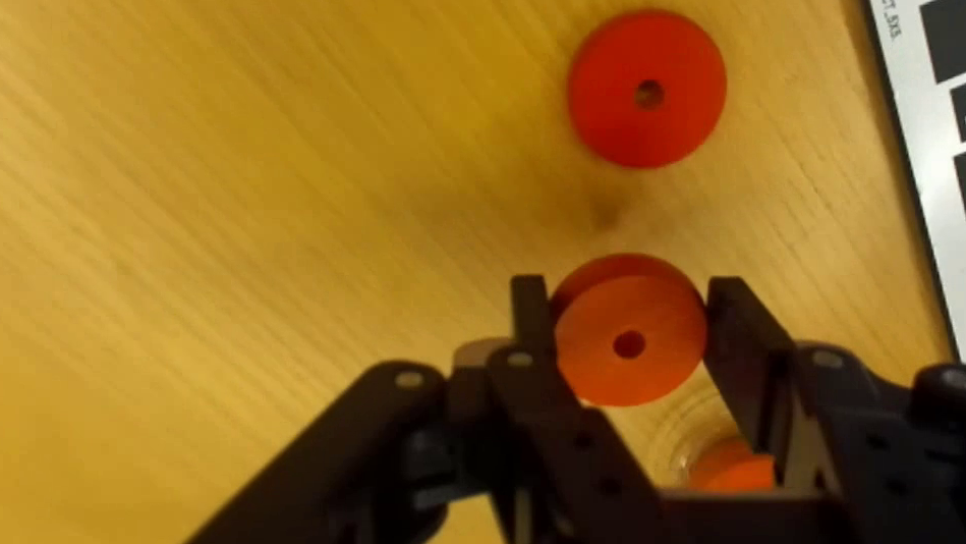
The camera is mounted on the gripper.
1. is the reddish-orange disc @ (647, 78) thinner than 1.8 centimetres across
no
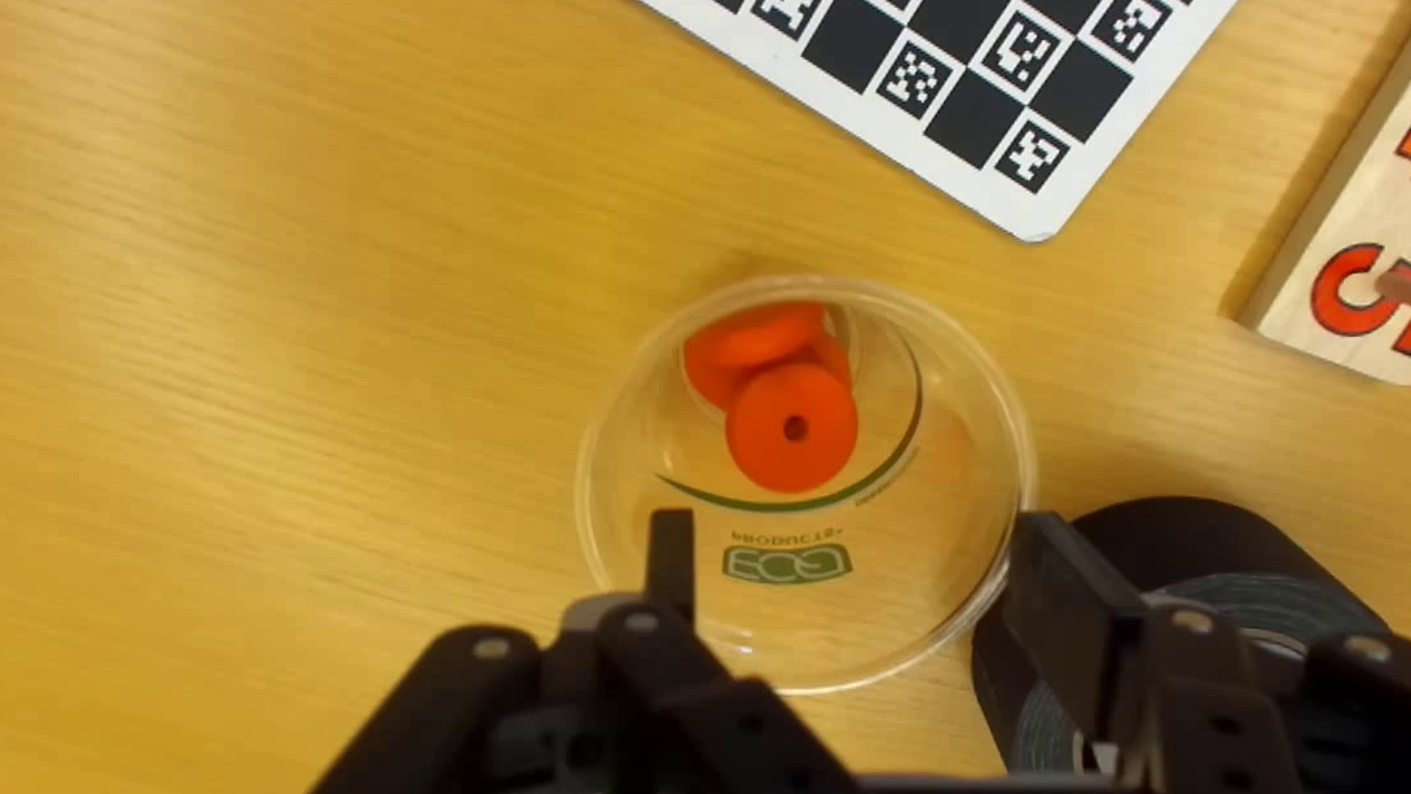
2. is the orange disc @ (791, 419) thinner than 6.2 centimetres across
yes
